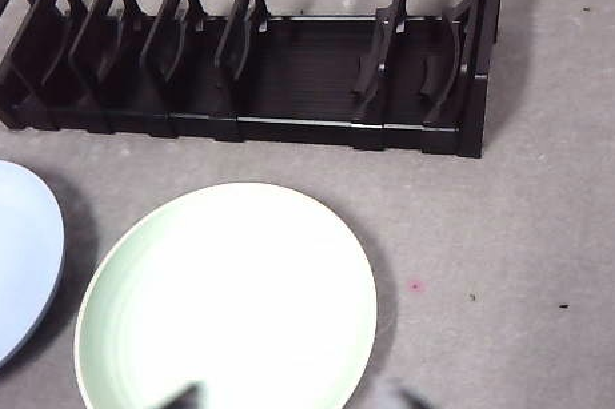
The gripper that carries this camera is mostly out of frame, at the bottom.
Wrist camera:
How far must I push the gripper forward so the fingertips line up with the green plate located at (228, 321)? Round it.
Approx. 26 centimetres.
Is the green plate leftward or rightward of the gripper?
Left.
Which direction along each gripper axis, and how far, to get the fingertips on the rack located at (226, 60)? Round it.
5 centimetres to the left / 6 centimetres up / 33 centimetres forward.
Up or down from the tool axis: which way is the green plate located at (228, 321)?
Down.
